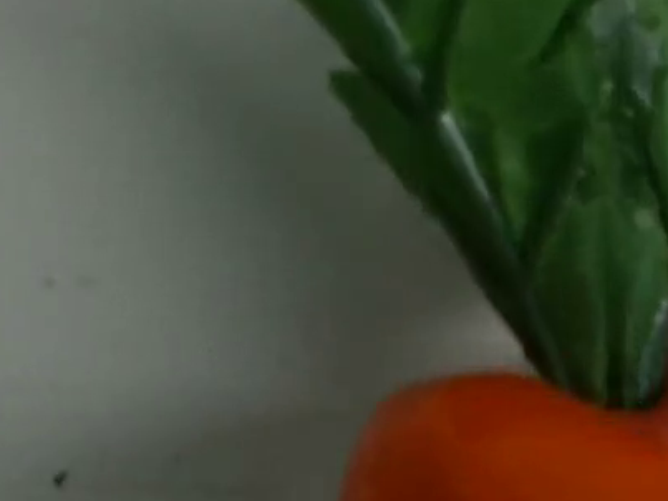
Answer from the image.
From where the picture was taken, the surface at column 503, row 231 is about 4.3 inches away.
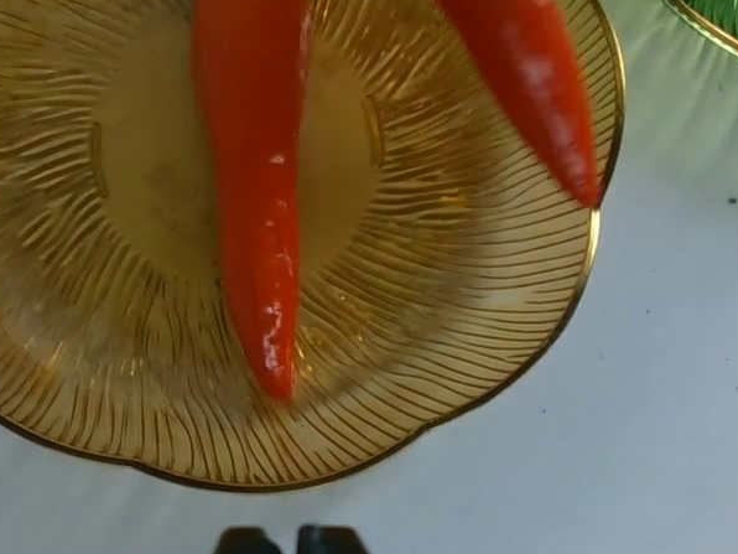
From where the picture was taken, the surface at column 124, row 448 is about 13.3 inches away.
